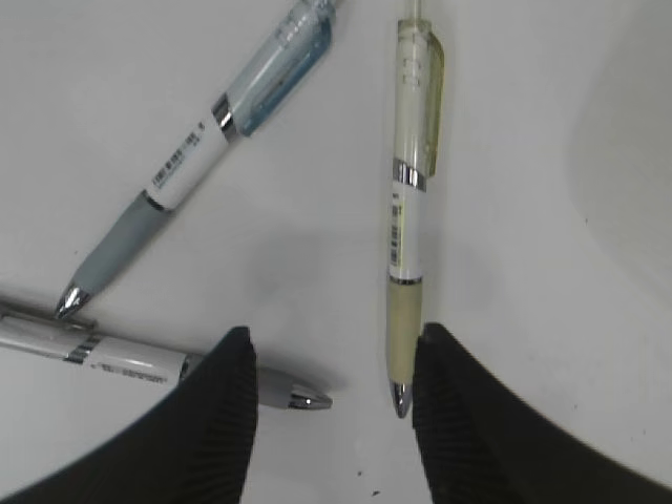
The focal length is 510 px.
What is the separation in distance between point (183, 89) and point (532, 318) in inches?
5.90

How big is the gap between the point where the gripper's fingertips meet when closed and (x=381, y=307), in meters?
0.073

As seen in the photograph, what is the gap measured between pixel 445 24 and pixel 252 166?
3.12 inches

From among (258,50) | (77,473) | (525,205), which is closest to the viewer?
(77,473)

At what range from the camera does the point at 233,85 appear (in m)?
0.164

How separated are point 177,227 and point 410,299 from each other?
85 mm

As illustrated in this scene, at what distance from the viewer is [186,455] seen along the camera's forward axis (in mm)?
70

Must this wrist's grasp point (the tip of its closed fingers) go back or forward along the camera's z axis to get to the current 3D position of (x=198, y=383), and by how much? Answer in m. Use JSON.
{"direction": "back", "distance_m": 0.031}

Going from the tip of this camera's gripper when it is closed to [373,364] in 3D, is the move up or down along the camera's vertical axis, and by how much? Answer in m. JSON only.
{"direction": "down", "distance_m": 0.025}

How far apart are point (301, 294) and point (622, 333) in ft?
0.404

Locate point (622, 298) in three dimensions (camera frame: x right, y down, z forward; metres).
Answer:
(0.107, 0.025, 0.195)

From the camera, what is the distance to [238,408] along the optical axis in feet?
0.321

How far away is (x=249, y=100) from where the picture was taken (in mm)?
164

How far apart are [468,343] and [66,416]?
155mm

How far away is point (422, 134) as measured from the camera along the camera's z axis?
17.1 cm

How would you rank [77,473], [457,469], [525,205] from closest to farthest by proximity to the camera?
[77,473] → [457,469] → [525,205]

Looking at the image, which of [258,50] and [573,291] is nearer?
[258,50]

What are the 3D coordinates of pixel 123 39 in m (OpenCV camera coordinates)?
(-0.068, -0.061, 0.165)

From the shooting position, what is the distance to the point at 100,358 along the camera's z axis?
18.1 centimetres

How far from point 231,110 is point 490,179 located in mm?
92

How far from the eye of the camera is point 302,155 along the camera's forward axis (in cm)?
17.7

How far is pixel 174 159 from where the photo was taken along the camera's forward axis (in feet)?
0.551

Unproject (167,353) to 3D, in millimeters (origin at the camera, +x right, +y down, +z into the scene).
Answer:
(-62, 44, 187)

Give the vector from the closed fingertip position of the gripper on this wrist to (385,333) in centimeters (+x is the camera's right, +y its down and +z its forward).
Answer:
(1.9, 1.3, 7.3)

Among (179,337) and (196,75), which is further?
(179,337)

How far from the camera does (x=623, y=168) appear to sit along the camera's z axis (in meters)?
0.184

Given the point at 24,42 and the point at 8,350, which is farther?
the point at 8,350
